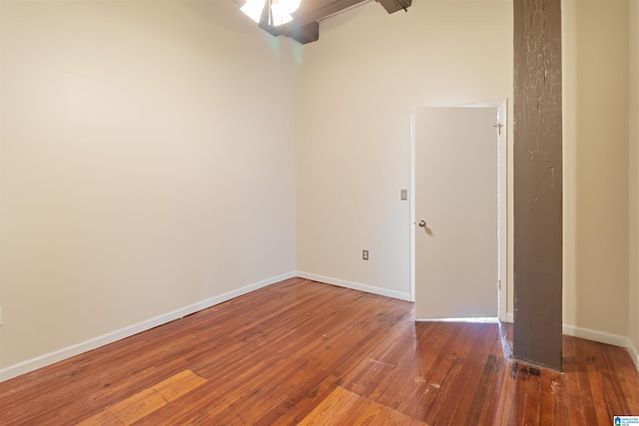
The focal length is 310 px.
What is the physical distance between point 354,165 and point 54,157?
9.05 feet

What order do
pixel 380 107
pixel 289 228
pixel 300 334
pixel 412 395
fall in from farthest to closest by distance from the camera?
1. pixel 289 228
2. pixel 380 107
3. pixel 300 334
4. pixel 412 395

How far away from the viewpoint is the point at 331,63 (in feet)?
12.6

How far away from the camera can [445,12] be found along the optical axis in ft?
9.96

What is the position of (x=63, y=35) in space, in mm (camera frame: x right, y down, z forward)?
(-1814, -1259, 2211)

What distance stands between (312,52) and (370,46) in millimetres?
863

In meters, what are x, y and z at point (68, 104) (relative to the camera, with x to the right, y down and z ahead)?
(-1.81, -0.78, 2.25)

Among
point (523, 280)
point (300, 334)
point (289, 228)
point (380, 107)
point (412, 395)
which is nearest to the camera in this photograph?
point (412, 395)

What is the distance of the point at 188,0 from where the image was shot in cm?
295

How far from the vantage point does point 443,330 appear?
272cm

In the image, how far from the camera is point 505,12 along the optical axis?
273 cm

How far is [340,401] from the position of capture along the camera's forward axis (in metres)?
1.81

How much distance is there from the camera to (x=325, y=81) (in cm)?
391

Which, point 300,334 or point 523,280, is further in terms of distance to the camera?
point 300,334

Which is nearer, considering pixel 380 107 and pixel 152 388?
pixel 152 388

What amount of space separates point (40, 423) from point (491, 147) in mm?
3670

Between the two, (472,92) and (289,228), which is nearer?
(472,92)

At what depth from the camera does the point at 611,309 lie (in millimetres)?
2432

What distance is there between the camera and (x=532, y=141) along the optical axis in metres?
2.11

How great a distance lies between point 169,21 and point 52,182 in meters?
1.73

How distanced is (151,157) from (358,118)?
88.0 inches

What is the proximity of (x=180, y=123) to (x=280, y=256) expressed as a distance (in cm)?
200

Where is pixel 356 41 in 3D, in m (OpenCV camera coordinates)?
(0.44, -2.00, 3.63)
